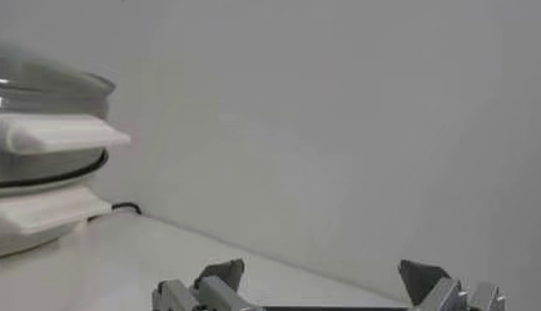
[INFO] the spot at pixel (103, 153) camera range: 401 millimetres.
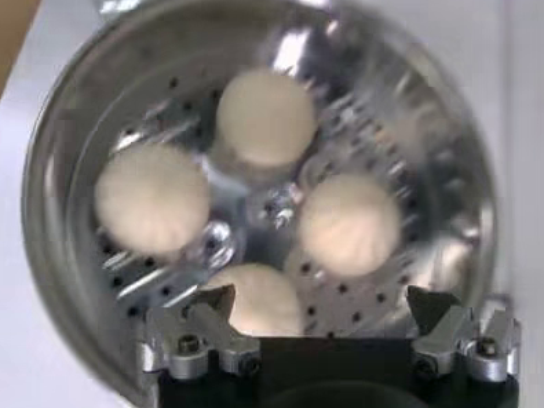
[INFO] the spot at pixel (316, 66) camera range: 377 millimetres.
